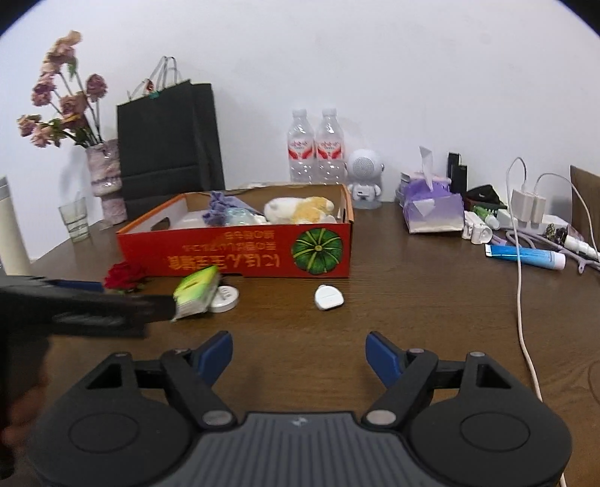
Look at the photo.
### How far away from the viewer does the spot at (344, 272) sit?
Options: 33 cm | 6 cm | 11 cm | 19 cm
33 cm

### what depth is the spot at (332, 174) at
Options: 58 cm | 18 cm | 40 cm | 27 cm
58 cm

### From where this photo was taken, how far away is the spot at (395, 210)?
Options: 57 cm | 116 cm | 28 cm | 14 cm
57 cm

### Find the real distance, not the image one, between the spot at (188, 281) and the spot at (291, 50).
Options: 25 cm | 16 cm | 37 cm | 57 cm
57 cm

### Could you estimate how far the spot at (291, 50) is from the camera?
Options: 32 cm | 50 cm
50 cm

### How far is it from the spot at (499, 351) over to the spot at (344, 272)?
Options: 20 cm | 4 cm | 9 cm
20 cm

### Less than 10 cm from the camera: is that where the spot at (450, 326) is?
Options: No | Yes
No

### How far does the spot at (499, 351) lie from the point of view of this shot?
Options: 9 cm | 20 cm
20 cm

